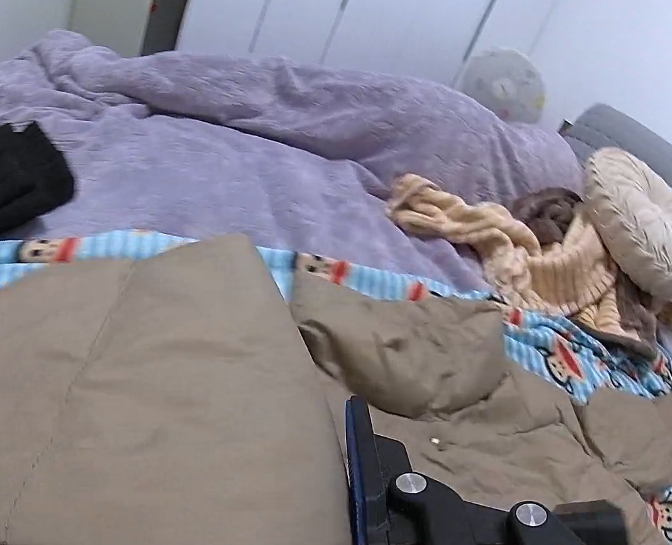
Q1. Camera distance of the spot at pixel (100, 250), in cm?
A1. 31.2cm.

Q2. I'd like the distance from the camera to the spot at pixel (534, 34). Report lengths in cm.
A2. 174.2cm.

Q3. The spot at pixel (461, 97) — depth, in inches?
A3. 29.5in.

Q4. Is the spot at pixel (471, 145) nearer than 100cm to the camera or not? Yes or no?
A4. Yes.

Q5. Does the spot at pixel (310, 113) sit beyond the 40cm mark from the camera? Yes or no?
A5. Yes.

